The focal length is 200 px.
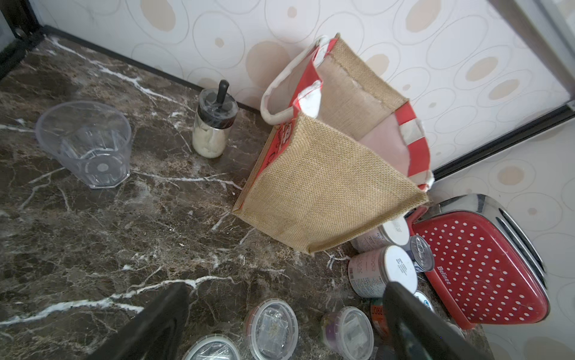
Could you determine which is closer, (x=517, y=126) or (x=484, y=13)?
(x=484, y=13)

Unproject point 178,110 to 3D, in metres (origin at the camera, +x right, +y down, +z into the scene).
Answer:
(-0.220, -0.132, 0.414)

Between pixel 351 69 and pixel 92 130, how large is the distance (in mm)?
408

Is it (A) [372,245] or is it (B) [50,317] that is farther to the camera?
(A) [372,245]

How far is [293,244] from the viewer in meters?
0.384

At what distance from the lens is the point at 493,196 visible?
665 millimetres

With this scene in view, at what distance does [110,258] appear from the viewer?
26.9 centimetres

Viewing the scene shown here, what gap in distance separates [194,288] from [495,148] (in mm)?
946

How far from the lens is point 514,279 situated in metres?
0.413

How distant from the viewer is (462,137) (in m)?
0.663

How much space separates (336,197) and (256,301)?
0.683 ft

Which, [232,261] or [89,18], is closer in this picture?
[232,261]

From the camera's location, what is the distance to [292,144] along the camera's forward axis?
214 millimetres

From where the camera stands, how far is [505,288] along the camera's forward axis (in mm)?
425

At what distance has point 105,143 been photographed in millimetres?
297

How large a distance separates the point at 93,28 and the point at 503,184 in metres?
1.147

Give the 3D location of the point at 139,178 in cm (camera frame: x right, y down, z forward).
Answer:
(-23.6, -0.2, 32.6)

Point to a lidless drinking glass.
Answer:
(87,146)
